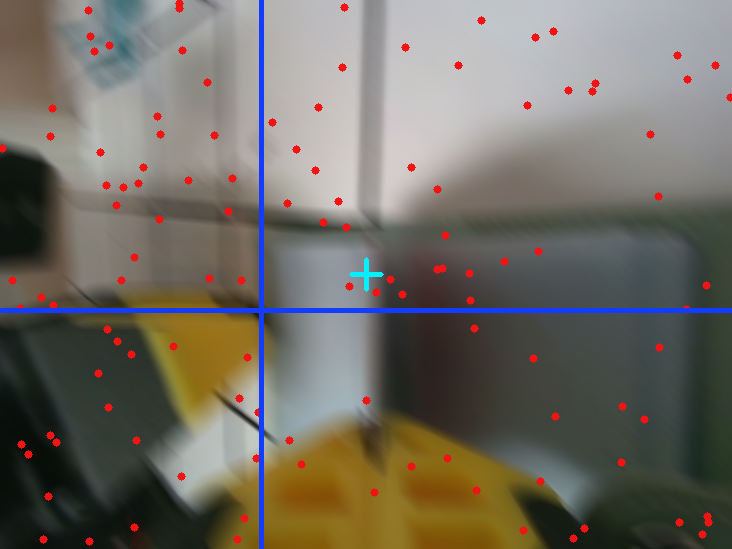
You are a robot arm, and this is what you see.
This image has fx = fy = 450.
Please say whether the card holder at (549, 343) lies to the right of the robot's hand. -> yes
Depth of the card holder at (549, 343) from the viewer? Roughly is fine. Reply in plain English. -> Somewhere near 10 centimetres.
